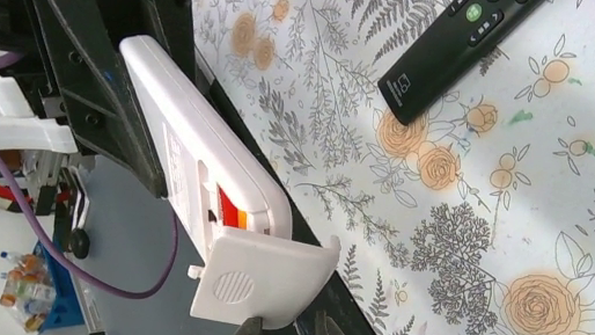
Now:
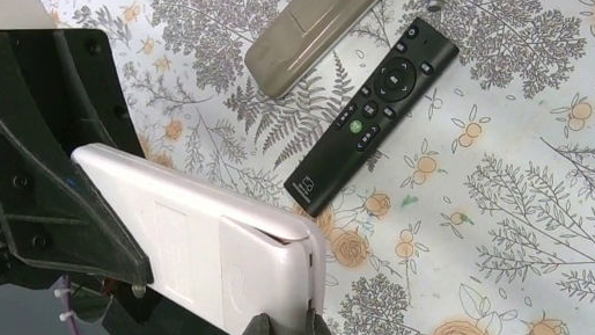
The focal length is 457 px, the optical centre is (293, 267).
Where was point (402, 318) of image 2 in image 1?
[479, 258]
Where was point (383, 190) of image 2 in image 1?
[492, 101]
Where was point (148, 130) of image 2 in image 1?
[257, 9]
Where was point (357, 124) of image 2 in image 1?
[475, 9]
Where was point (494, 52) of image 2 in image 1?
out of view
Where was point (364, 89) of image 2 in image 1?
out of view
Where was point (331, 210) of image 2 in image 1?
[426, 119]
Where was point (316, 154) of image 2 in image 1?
[420, 47]
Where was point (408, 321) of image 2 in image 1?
[484, 264]
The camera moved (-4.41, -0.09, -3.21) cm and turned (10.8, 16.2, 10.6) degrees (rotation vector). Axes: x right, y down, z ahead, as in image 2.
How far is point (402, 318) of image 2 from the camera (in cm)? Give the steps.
Match in image 1: (479, 258)
Lens distortion: small
Without the rotation = (479, 258) rotated by (-10.8, -16.2, -10.6) degrees = (345, 322)
Disparity in x = 345 − 402 = -57 px
Pixels from centre = 345 − 293 = 52 px
Depth = (focal length × move right − pixels from centre × move ahead) / disparity = (457 × (-4.41) − 52 × (-3.21)) / (-57) = (-2015.37 − (-166.92)) / (-57) = -1848.45 / (-57) = 32.4 cm
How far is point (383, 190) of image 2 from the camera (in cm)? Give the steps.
Match in image 1: (492, 101)
Lens distortion: small
Without the rotation = (492, 101) rotated by (-10.8, -16.2, -10.6) degrees = (324, 183)
Disparity in x = 324 − 383 = -59 px
Pixels from centre = 324 − 293 = 31 px
Depth = (focal length × move right − pixels from centre × move ahead) / disparity = (457 × (-4.41) − 31 × (-3.21)) / (-59) = (-2015.37 − (-99.51)) / (-59) = -1915.86 / (-59) = 32.5 cm
